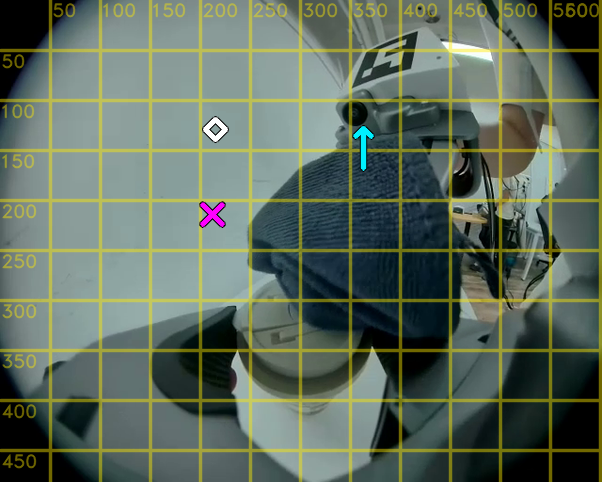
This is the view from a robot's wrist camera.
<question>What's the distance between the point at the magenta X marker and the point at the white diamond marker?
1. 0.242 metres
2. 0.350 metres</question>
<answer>1.</answer>
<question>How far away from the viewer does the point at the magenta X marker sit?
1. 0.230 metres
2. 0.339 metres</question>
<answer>2.</answer>
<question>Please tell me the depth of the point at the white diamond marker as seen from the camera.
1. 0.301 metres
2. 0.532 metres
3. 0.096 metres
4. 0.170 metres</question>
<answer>1.</answer>
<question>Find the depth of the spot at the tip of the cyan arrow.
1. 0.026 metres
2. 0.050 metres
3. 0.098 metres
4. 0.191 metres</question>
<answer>3.</answer>
